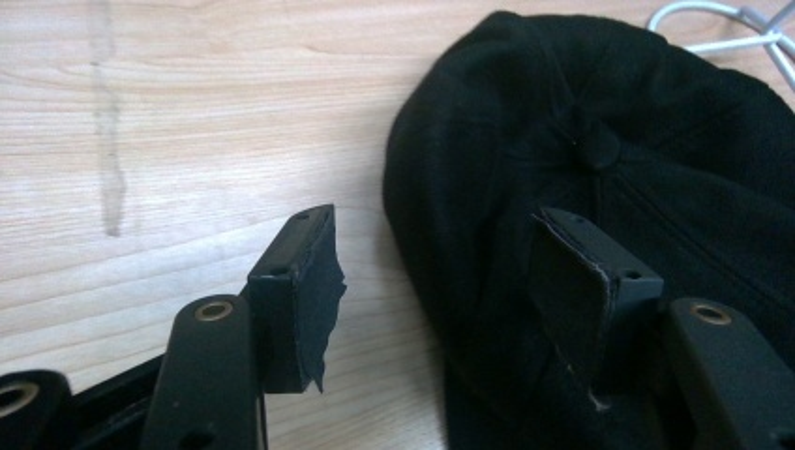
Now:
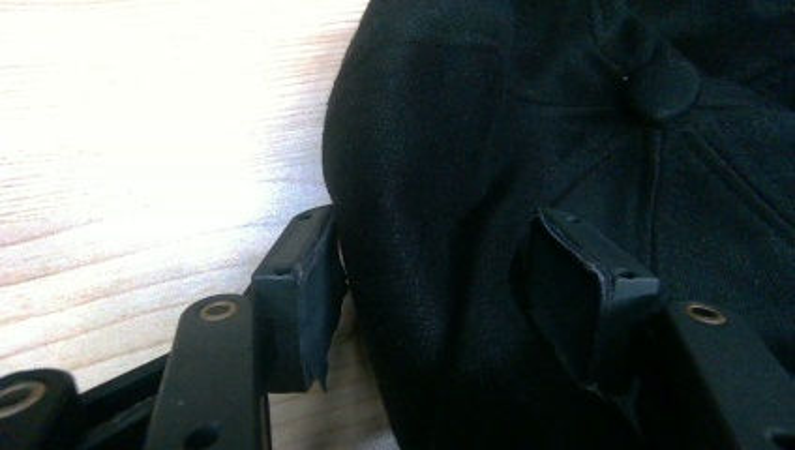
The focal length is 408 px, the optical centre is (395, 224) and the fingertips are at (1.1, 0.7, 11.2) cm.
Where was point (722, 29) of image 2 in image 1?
[635, 112]
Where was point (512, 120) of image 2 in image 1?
[503, 170]
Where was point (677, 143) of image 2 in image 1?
[610, 185]
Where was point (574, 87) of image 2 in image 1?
[542, 148]
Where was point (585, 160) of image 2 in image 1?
[552, 197]
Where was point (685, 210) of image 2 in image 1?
[620, 230]
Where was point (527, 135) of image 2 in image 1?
[513, 180]
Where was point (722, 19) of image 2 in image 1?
[634, 106]
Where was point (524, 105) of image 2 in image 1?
[509, 161]
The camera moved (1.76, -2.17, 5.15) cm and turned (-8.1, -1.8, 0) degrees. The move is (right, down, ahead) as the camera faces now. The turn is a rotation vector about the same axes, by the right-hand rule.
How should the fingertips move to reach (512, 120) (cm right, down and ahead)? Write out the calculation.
In image 1: (503, 170)
Lens distortion: small, but the shift is too small to rely on once the turn is undone
Depth ≈ 14.0 cm
Right of the camera = (x - centre x) · depth / focal length = (512 - 395) · 14.0 / 408 = 4.0 cm
Down from the camera = (y - centre y) · depth / focal length = (120 - 224) · 14.0 / 408 = -3.6 cm
From the fingertips = (right, down, depth) - fingertips = (4.0, -3.6, 14.0) - (1.1, 0.7, 11.2) = (2.9, -4.3, 2.8) cm
Would the fingertips close on that exact spot? no
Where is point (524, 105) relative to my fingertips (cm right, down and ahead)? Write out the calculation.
In image 1: (509, 161)
Lens distortion: small, but the shift is too small to rely on once the turn is undone
Depth ≈ 14.5 cm
Right of the camera = (x - centre x) · depth / focal length = (524 - 395) · 14.5 / 408 = 4.6 cm
Down from the camera = (y - centre y) · depth / focal length = (105 - 224) · 14.5 / 408 = -4.2 cm
From the fingertips = (right, down, depth) - fingertips = (4.6, -4.2, 14.5) - (1.1, 0.7, 11.2) = (3.5, -4.9, 3.3) cm
Would the fingertips close on that exact spot? no
